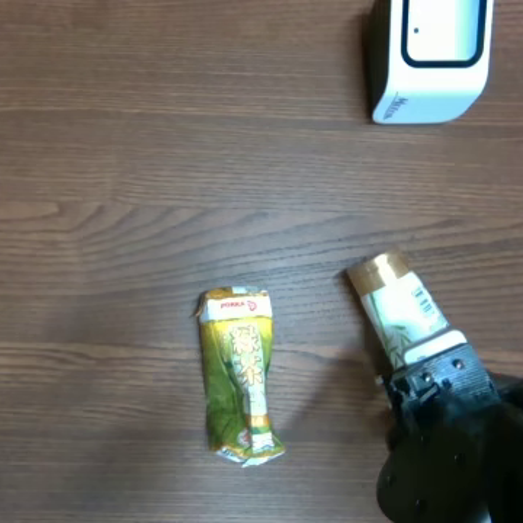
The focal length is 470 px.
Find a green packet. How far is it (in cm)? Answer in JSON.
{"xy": [237, 321], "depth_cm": 37.0}
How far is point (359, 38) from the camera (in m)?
0.46
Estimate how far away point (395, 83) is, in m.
0.39
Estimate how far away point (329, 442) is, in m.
0.41
